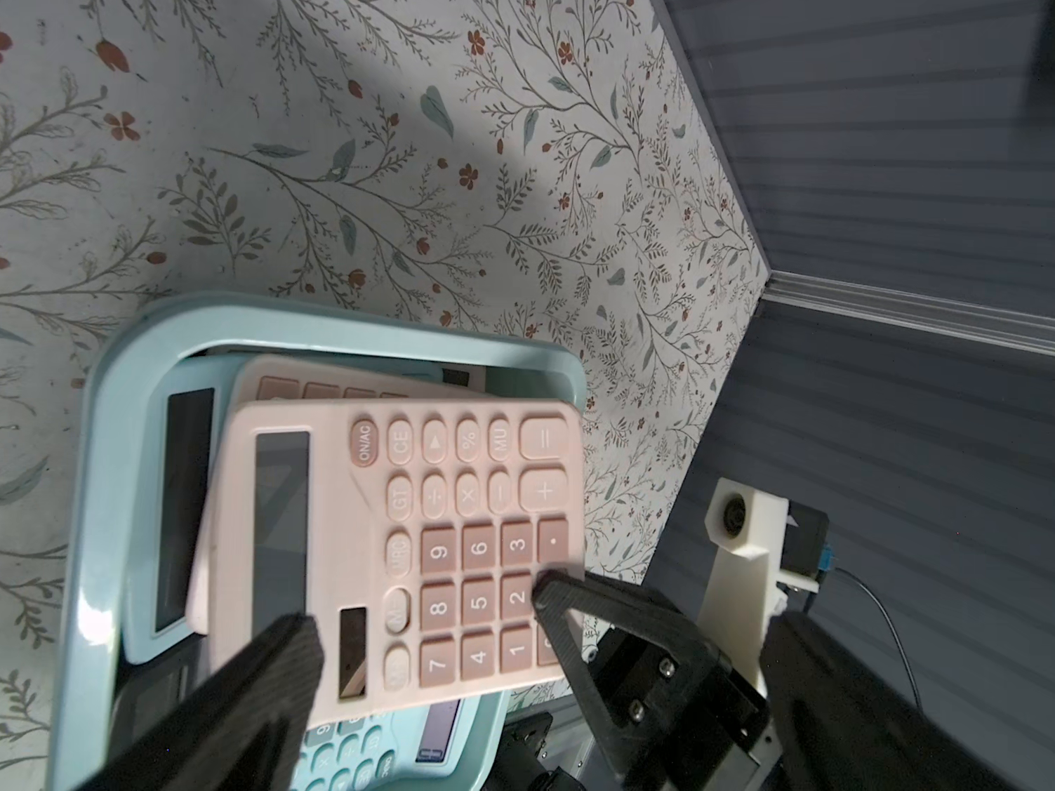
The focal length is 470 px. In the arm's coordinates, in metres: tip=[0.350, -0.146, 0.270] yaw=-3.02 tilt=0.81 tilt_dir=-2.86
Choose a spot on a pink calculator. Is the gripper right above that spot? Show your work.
Pink calculator: at (397, 514)
Going straight down, the gripper lands at: (305, 436)
Error right in the picture ≈ 0.022 m
Error up in the picture ≈ -0.033 m
Picture right, in the arm's axes = (cos(yaw), sin(yaw)) = (cos(-3.02), sin(-3.02)) = (-0.993, -0.121)
Picture up, in the arm's axes = (-sin(yaw), cos(yaw)) = (0.121, -0.993)
Move = error right * picture right + error up * picture up = 0.022 * (-0.993, -0.121) + (-0.033) * (0.121, -0.993) = (-0.026, 0.030) m
New position = tip + move = (0.350, -0.146) + (-0.026, 0.030) = (0.324, -0.116) m
Distance to move = sqrt((-0.026)^2 + 0.030^2) = 0.040 m
Lined up (within 0.02 m)? 0.040 >= 0.02, so no
